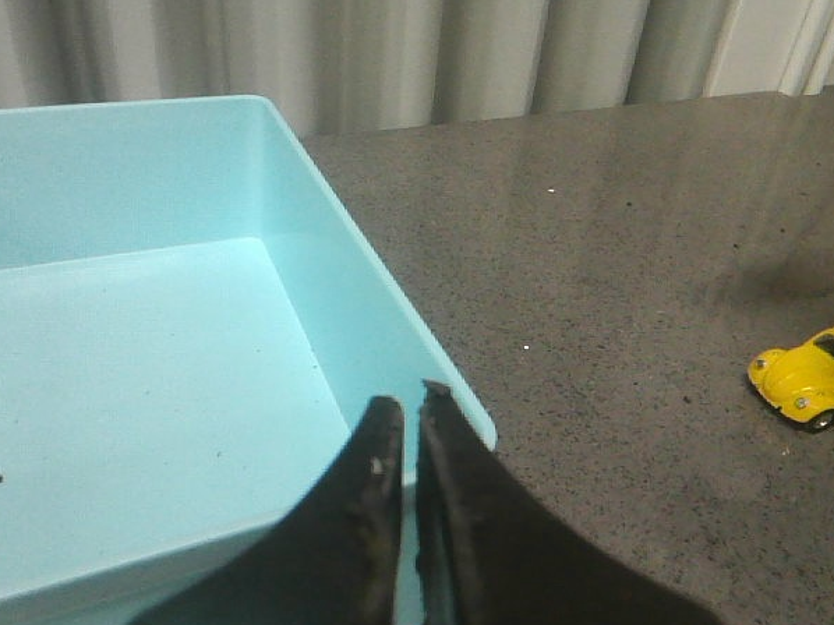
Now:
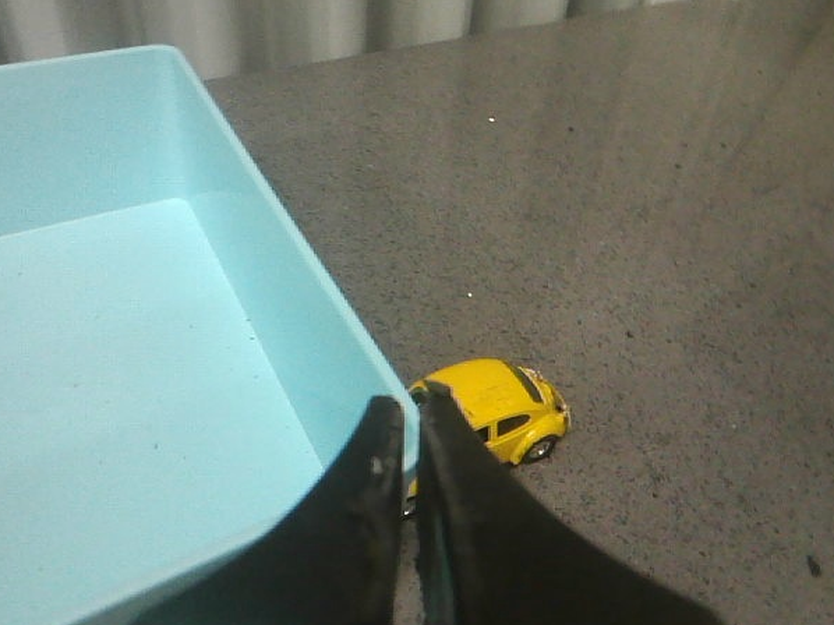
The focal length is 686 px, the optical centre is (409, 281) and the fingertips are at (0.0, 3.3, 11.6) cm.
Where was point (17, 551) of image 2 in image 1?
[83, 534]
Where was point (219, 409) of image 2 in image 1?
[280, 427]
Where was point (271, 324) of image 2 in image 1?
[335, 354]
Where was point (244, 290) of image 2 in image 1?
[311, 323]
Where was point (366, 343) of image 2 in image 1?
[446, 367]
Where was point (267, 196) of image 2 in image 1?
[349, 227]
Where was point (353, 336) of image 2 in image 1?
[431, 361]
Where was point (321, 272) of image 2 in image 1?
[401, 297]
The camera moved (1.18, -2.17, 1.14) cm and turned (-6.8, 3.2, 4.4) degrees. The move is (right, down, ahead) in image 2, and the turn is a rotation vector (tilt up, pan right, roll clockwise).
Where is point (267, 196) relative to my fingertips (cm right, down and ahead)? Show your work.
In image 1: (349, 227)
Lens distortion: small
Corrected for the turn = (349, 227) rotated by (6.8, -3.2, -4.4) degrees = (302, 150)
Shift in y = 150 - 196 = -46 px
Pixels from centre = 150 - 281 = -131 px
Depth = (focal length × move down - pixels from centre × move ahead) / shift = (686 × (-2.17) - (-131) × 1.14) / (-46) = (-1488.62 - (-149.34)) / (-46) = -1339.28 / (-46) = 29.1 cm
Right of the camera = (x - centre x) × depth / focal length = (267 - 409) × 29.1 / 686 = -6.0 cm
Down from the camera = (y - centre y) × depth / focal length = (196 - 281) × 29.1 / 686 = -3.6 cm
From the fingertips = (right, down, depth) - fingertips = (-6.0, -3.6, 29.1) - (0.0, 3.3, 11.6) = (-6.0, -6.9, 17.5) cm
Would closing now pinch that exact spot? no
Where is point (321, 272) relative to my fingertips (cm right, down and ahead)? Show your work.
In image 1: (401, 297)
Lens distortion: small
Corrected for the turn = (401, 297) rotated by (6.8, -3.2, -4.4) degrees = (361, 217)
Shift in y = 217 - 272 = -55 px
Pixels from centre = 217 - 281 = -64 px
Depth = (focal length × move down - pixels from centre × move ahead) / shift = (686 × (-2.17) - (-64) × 1.14) / (-55) = (-1488.62 - (-72.96)) / (-55) = -1415.66 / (-55) = 25.7 cm
Right of the camera = (x - centre x) × depth / focal length = (321 - 409) × 25.7 / 686 = -3.3 cm
Down from the camera = (y - centre y) × depth / focal length = (272 - 281) × 25.7 / 686 = -0.3 cm
From the fingertips = (right, down, depth) - fingertips = (-3.3, -0.3, 25.7) - (0.0, 3.3, 11.6) = (-3.3, -3.6, 14.1) cm
Would closing now pinch that exact spot? no
